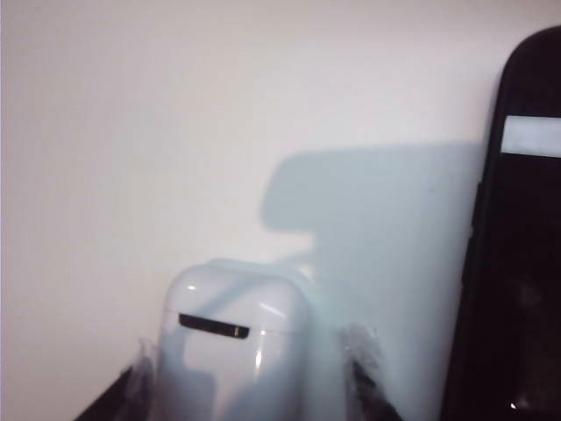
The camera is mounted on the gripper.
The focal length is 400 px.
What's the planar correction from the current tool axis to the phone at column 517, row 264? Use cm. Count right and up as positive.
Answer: [6.1, 2.3]
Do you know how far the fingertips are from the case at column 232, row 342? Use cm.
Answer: 0.9
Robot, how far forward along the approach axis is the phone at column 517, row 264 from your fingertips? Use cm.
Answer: 1.0
